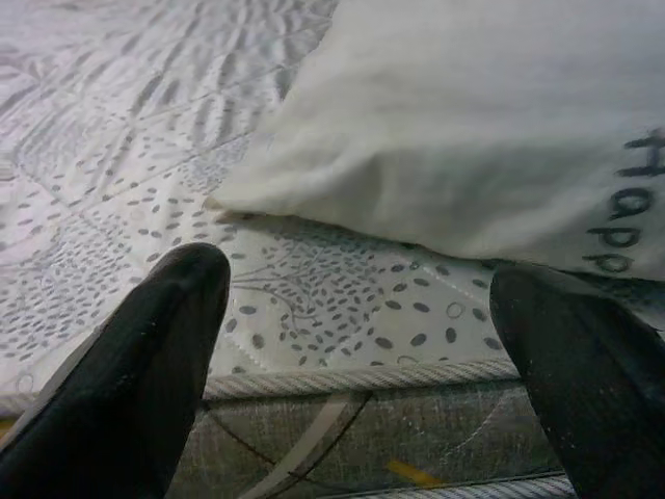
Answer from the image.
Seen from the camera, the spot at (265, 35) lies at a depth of 58.9 cm.
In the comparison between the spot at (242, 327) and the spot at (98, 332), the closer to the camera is the spot at (98, 332).
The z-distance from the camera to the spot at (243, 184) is 26.4 cm.
